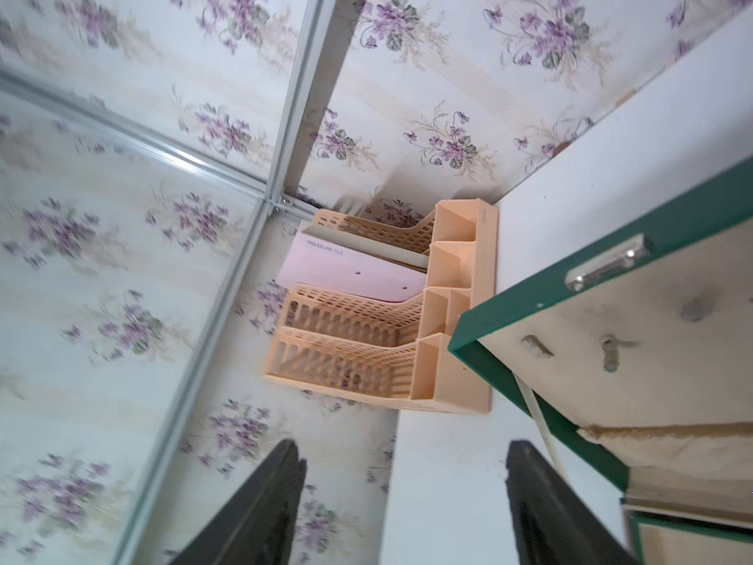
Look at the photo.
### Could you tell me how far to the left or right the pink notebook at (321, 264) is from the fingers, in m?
left by 0.125

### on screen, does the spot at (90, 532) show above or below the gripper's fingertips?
below

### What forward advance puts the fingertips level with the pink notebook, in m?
0.409

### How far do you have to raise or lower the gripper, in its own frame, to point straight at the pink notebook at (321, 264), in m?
down by 0.139

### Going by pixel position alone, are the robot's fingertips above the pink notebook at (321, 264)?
no

